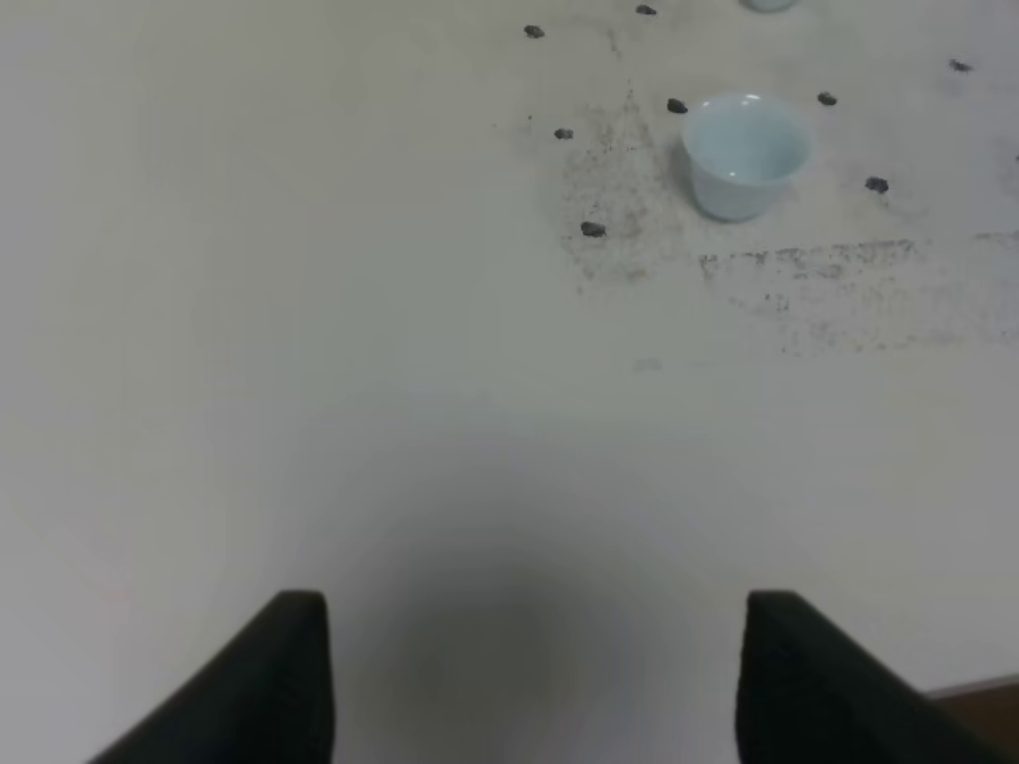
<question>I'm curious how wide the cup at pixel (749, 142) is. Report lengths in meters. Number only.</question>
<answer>0.052</answer>
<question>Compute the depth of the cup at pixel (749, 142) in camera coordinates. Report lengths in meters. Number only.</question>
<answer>0.442</answer>
